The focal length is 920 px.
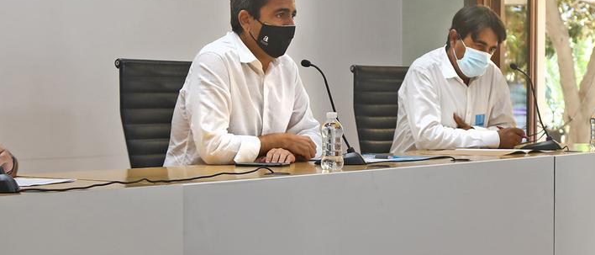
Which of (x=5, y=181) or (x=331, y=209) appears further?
(x=331, y=209)

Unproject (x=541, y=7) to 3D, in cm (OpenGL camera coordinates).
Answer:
(125, 61, -465)

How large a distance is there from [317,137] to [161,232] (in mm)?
1537

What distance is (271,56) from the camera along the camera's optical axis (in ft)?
9.54

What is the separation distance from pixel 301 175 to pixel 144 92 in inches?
53.4

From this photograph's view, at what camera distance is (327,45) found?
15.3 ft

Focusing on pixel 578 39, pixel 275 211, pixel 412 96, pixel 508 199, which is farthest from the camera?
pixel 578 39

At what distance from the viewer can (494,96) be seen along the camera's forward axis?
392 centimetres

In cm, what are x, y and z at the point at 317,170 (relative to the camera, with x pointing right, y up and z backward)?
(4, -9, -199)

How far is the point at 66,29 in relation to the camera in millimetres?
3536

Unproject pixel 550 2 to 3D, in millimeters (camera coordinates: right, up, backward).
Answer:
(1289, 633, -4630)

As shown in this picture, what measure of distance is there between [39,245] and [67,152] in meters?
2.25

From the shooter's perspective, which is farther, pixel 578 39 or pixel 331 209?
pixel 578 39

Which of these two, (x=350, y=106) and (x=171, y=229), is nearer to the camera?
(x=171, y=229)

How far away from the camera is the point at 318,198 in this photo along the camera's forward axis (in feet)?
5.86

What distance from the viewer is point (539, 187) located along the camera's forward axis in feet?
7.91

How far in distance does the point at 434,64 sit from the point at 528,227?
1471mm

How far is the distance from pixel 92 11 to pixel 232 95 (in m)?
1.06

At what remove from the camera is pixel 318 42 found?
4.60 metres

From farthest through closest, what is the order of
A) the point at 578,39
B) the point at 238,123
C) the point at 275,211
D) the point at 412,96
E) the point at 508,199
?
the point at 578,39 > the point at 412,96 > the point at 238,123 > the point at 508,199 > the point at 275,211

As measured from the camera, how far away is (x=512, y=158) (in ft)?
7.69

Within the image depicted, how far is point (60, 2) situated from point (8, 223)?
2315mm

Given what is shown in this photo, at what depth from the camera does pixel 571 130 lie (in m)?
4.59
